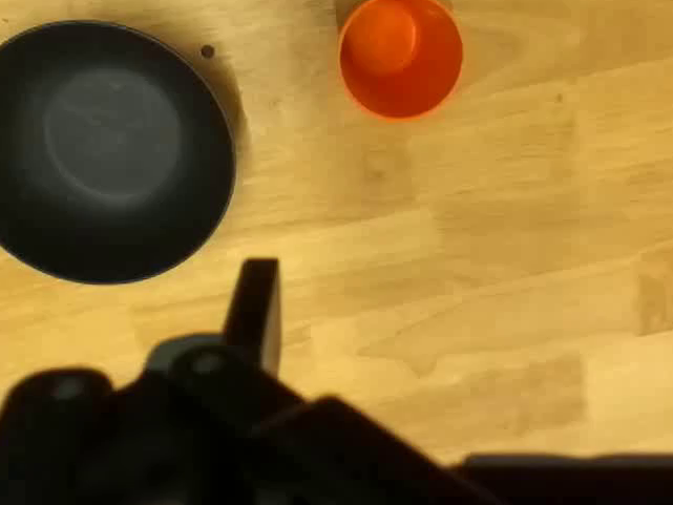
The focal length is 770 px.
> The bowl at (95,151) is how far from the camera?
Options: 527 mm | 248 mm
527 mm
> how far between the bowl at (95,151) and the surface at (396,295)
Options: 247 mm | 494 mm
247 mm
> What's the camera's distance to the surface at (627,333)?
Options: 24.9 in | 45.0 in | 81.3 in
24.9 in
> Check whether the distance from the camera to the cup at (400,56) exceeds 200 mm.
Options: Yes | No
Yes
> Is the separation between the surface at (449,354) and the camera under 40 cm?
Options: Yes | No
No
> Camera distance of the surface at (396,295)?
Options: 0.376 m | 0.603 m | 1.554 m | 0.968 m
0.603 m
